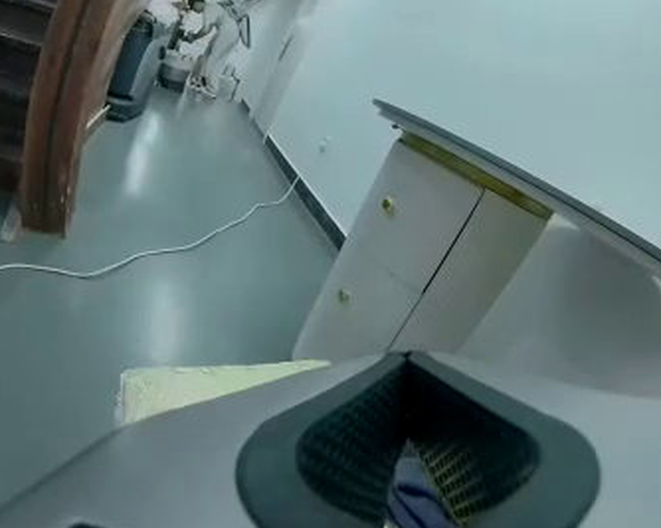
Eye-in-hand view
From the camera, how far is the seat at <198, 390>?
0.295 meters
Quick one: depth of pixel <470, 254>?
0.488 meters
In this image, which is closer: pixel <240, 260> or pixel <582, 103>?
pixel <582, 103>
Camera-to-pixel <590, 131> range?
0.608 meters
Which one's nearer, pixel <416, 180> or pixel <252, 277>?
pixel <416, 180>
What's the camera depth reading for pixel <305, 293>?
1.207 meters
